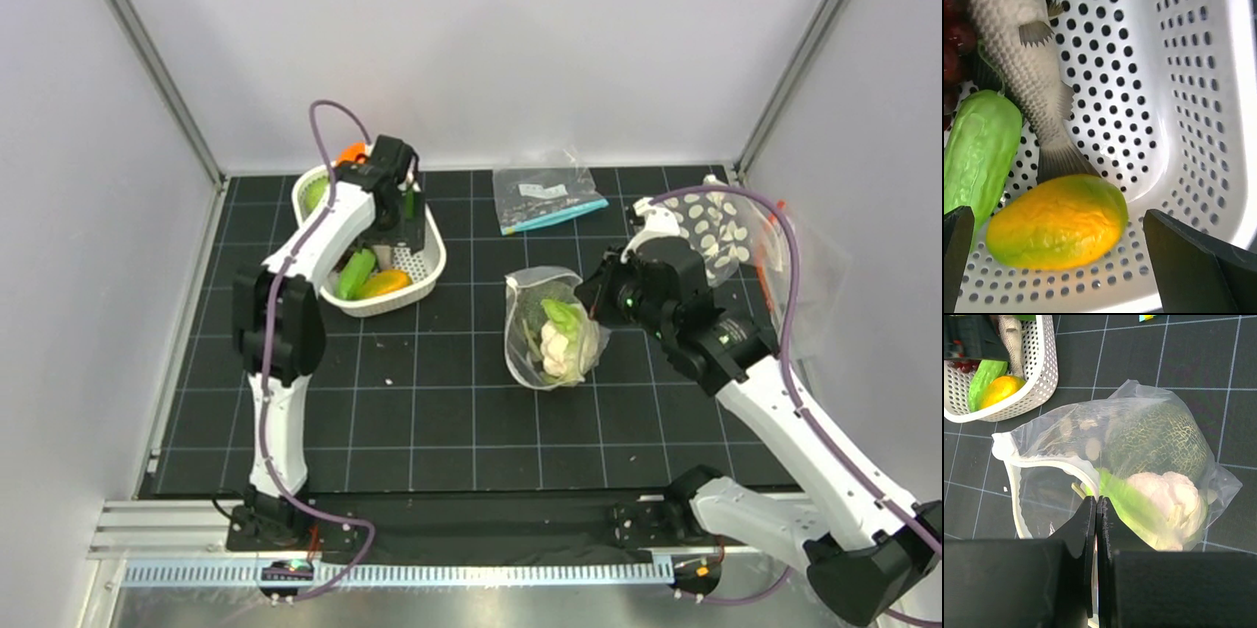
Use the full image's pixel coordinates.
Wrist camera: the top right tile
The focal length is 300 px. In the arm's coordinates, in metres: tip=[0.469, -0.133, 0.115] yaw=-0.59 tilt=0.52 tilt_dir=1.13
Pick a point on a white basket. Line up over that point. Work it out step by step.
White basket: at (1245, 145)
Going straight down, the gripper lands at: (1068, 162)
Gap right in the image ≈ 0.088 m
Gap up in the image ≈ 0.035 m
Image right, in the arm's axes = (cos(yaw), sin(yaw)) = (cos(-0.59), sin(-0.59)) = (0.831, -0.556)
Image up, in the arm's axes = (-sin(yaw), cos(yaw)) = (0.556, 0.831)
Move = gap right × image right + gap up × image up = 0.088 × (0.831, -0.556) + 0.035 × (0.556, 0.831) = (0.093, -0.020) m
Goal = tip + move = (0.469, -0.133) + (0.093, -0.020) = (0.562, -0.153) m
Length of the move = √(0.093² + (-0.020)²) = 0.095 m
Lined up already (within 0.02 m)? 0.095 ≥ 0.02, so no
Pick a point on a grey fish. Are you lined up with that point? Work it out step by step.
Grey fish: at (1023, 62)
Going straight down, the gripper lands at: (1068, 162)
Gap right in the image ≈ -0.026 m
Gap up in the image ≈ 0.072 m
Image right, in the arm's axes = (cos(yaw), sin(yaw)) = (cos(-0.59), sin(-0.59)) = (0.831, -0.556)
Image up, in the arm's axes = (-sin(yaw), cos(yaw)) = (0.556, 0.831)
Move = gap right × image right + gap up × image up = -0.026 × (0.831, -0.556) + 0.072 × (0.556, 0.831) = (0.018, 0.074) m
Goal = tip + move = (0.469, -0.133) + (0.018, 0.074) = (0.487, -0.059) m
Length of the move = √(0.018² + 0.074²) = 0.076 m
Lined up (within 0.02 m)? 0.076 ≥ 0.02, so no
